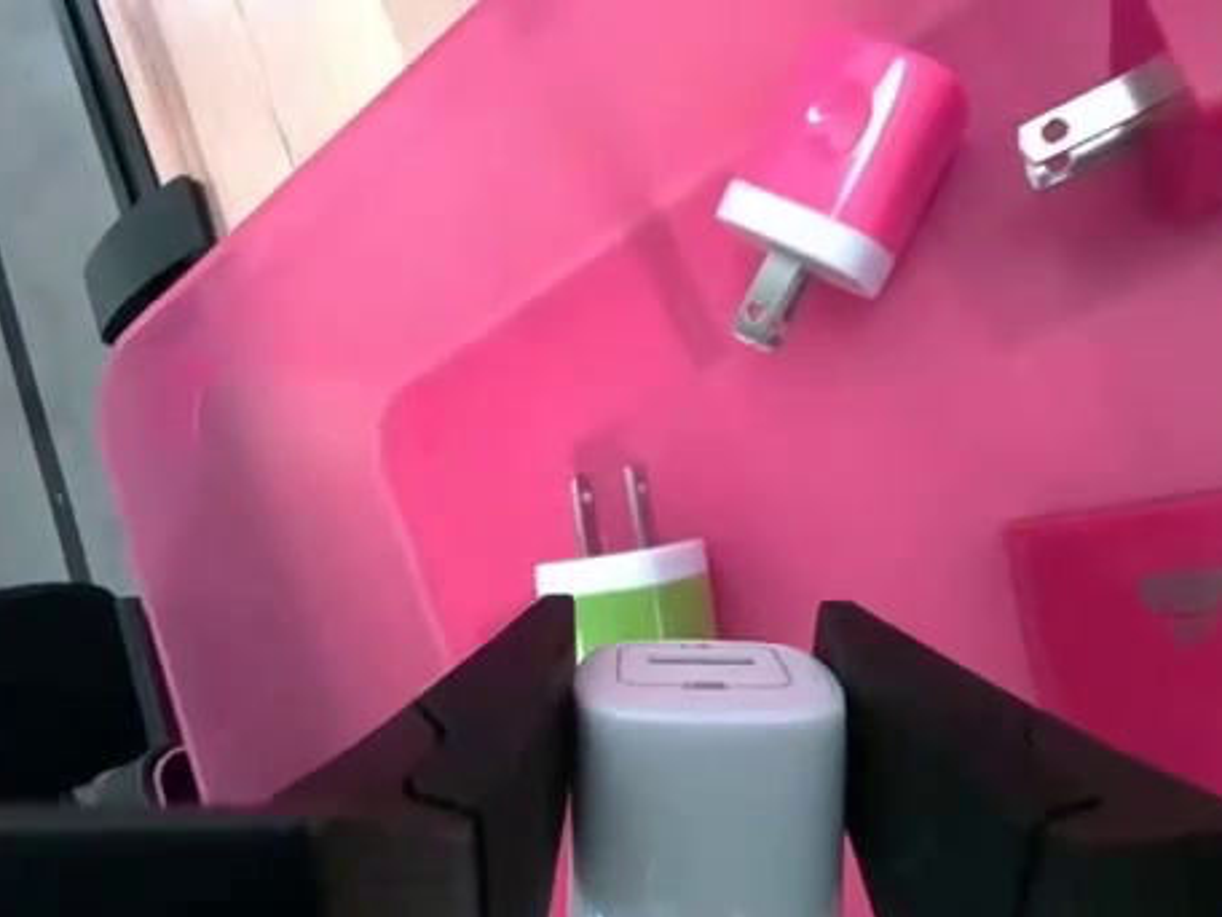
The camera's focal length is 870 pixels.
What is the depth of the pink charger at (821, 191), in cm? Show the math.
Real size ≈ 3.0 cm
Edge pixels: (754, 155), (908, 238)
Size in pixels = √((908 − 754)² + (238 − 155)²) = 175 px
Depth = focal length × real size ÷ size in pixels = 870 × 3.0 ÷ 175 = 14.9 cm
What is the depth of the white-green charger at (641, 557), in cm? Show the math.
Real size ≈ 3.4 cm
Edge pixels: (537, 573), (704, 548)
Size in pixels = √((704 − 537)² + (573 − 548)²) = 169 px
Depth = focal length × real size ÷ size in pixels = 870 × 3.4 ÷ 169 = 17.5 cm
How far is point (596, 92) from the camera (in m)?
0.158
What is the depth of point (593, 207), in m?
0.191
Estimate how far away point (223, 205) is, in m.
0.266
